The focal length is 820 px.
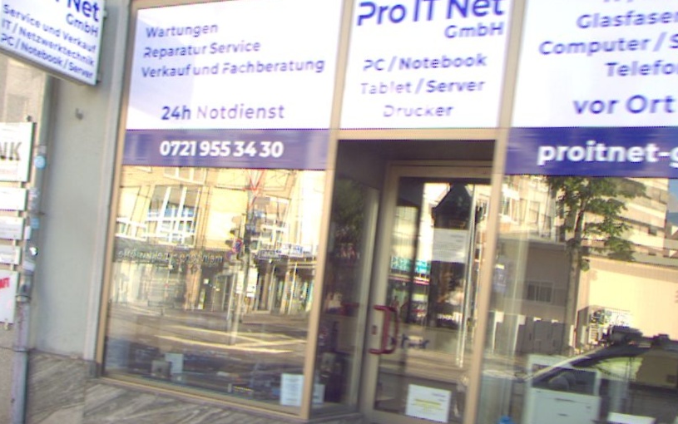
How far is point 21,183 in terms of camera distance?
20.9ft

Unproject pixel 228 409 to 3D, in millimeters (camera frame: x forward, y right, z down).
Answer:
(5251, -726, 1241)

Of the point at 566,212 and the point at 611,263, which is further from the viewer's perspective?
the point at 611,263

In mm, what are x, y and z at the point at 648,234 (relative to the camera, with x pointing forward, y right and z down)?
(14045, 5052, 403)

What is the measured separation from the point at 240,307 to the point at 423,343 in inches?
85.9

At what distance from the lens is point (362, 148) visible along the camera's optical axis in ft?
18.3

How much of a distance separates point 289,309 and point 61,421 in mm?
3059

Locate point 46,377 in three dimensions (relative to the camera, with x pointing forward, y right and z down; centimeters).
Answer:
(601, -224, 120)

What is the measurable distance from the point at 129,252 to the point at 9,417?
5.27 feet

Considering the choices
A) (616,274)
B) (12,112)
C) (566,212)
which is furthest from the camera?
(616,274)

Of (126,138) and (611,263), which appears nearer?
(126,138)

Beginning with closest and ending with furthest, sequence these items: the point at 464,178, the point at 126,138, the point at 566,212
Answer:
the point at 464,178
the point at 126,138
the point at 566,212

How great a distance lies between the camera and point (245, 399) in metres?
5.40

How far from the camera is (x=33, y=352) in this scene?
615 centimetres

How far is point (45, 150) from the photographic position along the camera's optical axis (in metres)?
6.26

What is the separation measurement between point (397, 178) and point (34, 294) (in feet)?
9.61

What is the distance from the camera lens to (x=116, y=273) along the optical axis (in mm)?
6030

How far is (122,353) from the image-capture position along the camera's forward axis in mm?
6164

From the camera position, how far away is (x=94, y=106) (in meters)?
6.24

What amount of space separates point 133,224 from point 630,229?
9.76 metres

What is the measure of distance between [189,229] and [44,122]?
1690mm

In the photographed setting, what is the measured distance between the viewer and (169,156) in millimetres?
5829
